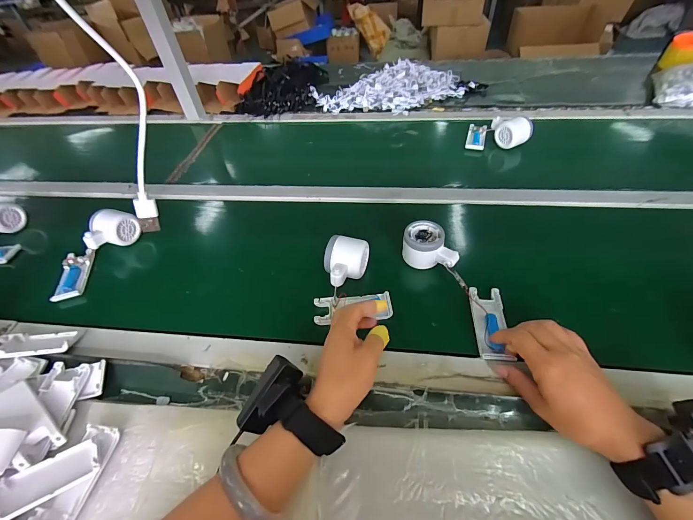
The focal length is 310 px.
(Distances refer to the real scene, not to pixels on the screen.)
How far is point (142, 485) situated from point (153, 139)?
0.967 m

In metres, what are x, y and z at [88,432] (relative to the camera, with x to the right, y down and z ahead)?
(-0.277, 0.186, 0.336)

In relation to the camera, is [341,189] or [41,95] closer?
[341,189]

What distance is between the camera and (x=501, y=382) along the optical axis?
352 mm

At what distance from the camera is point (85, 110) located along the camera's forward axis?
1.032 metres

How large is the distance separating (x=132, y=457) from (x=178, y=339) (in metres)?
0.136

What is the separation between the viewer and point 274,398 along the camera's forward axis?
0.288m

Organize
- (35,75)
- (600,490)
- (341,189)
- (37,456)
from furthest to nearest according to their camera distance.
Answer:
(35,75) → (341,189) → (37,456) → (600,490)

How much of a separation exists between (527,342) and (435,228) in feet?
0.668

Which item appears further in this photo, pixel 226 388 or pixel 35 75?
pixel 35 75

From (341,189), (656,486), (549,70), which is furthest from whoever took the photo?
(549,70)

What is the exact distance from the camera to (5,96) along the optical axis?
3.417 feet

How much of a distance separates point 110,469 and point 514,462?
1.331 feet

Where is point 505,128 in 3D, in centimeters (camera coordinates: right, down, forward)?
(34.1, -28.2, 67.1)

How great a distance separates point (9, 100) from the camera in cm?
104.7

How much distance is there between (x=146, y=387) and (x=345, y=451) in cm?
25.0

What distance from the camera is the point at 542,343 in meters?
0.321

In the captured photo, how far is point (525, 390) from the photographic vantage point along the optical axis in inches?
12.94

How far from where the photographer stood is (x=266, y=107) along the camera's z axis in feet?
2.932

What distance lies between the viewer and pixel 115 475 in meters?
0.315

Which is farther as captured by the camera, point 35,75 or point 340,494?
point 35,75

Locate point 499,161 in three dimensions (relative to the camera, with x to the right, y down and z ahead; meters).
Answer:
(0.351, -0.226, 0.715)

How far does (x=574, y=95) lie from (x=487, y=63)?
0.283m
